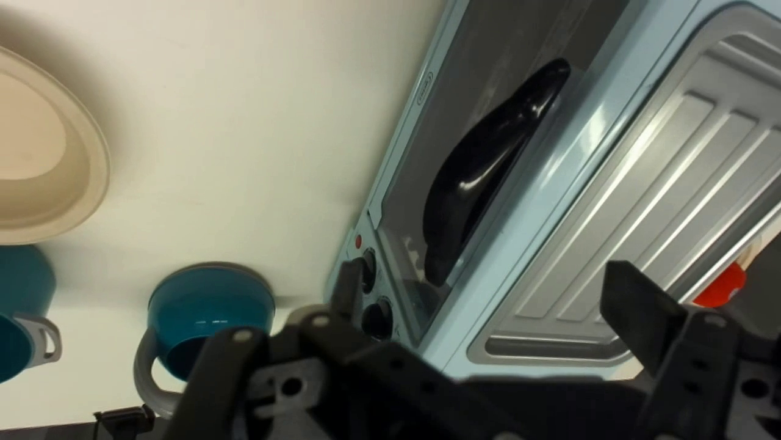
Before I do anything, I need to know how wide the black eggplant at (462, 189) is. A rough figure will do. ~1 inch
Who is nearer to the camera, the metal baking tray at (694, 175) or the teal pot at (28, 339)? the metal baking tray
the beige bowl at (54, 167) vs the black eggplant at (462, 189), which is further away the beige bowl
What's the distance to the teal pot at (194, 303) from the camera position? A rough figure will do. ~16 inches
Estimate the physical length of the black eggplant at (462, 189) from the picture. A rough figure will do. ~4 inches
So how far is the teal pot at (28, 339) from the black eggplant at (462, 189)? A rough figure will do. ~14 inches
